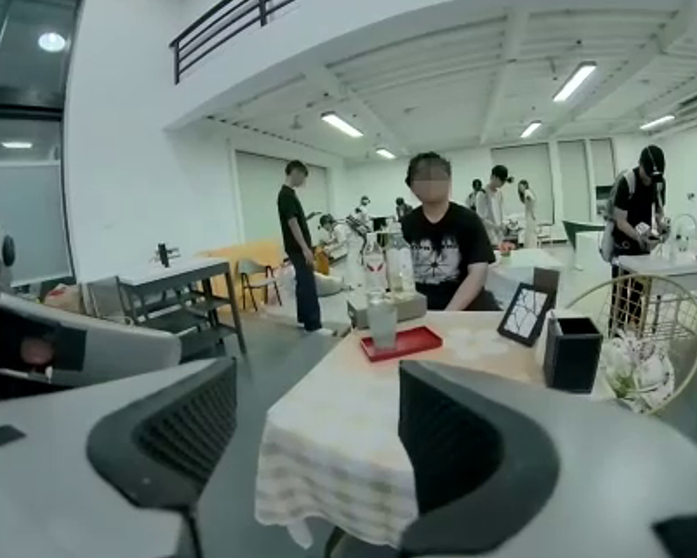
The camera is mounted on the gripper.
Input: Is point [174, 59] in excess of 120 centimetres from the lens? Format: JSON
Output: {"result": true}
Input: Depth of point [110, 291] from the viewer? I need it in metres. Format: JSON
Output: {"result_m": 1.83}
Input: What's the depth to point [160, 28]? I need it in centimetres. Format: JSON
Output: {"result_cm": 186}
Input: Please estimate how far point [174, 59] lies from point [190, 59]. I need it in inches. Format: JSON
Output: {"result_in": 13}
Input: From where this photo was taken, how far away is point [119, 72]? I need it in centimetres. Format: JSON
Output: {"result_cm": 164}
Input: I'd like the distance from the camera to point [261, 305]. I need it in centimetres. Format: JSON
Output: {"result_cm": 373}
